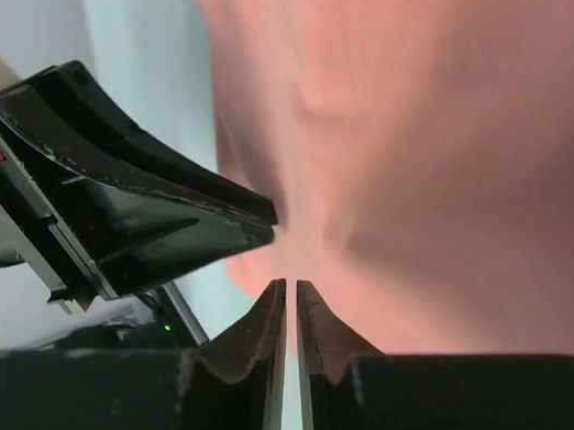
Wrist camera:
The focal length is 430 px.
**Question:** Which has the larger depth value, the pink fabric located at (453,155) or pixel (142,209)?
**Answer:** Pixel (142,209).

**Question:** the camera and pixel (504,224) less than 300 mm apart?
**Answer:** Yes.

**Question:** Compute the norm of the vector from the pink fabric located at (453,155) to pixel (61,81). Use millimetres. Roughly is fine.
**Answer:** 159 mm.

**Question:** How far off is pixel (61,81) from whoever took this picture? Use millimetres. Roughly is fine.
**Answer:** 180 mm.

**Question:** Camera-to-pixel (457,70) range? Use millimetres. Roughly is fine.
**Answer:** 135 mm.

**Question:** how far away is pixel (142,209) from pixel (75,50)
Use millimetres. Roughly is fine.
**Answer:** 492 mm.

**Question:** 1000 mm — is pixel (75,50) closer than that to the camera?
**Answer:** Yes.

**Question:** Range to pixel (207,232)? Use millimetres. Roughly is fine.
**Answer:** 214 mm.

